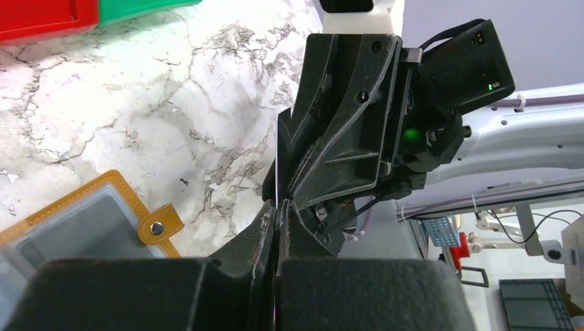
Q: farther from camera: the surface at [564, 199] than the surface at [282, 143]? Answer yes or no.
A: yes
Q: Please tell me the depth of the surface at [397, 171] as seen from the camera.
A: about 393mm
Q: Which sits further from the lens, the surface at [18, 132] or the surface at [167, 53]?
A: the surface at [167, 53]
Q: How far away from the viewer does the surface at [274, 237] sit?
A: about 98mm
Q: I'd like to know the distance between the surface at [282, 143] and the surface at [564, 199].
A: about 706mm
